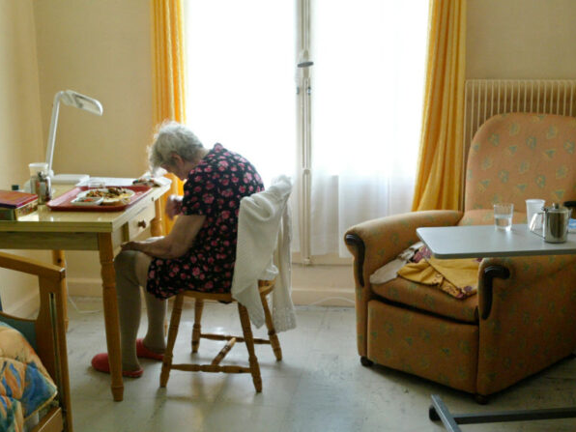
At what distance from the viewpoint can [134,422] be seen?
249cm

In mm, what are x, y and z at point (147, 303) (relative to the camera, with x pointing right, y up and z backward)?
(-610, -381, -2962)

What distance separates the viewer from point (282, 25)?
342cm

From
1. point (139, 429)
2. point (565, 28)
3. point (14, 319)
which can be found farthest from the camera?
point (565, 28)

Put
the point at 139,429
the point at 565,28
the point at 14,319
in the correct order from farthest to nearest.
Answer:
the point at 565,28, the point at 139,429, the point at 14,319

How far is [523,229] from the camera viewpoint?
2.25 m

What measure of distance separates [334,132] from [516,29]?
3.28ft

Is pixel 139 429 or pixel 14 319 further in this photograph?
pixel 139 429

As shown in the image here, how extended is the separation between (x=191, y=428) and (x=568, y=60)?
95.2 inches

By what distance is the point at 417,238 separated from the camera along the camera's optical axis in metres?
3.01

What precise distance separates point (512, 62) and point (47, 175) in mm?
2218

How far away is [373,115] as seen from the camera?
3423 millimetres

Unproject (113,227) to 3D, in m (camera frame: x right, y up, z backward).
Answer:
(-0.62, -0.04, -2.43)

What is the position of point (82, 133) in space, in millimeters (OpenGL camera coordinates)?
(-1103, 441, -3663)

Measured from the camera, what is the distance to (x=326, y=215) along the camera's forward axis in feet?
11.7

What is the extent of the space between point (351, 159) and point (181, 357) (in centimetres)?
128

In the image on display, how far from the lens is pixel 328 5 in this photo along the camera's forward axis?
11.0ft

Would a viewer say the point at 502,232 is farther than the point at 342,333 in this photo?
No

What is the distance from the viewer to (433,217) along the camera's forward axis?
3.09 m

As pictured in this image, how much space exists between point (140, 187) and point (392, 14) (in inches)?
58.1

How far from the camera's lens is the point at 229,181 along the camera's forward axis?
2614 millimetres

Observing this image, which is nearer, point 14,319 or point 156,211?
point 14,319

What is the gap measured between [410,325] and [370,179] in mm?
1005
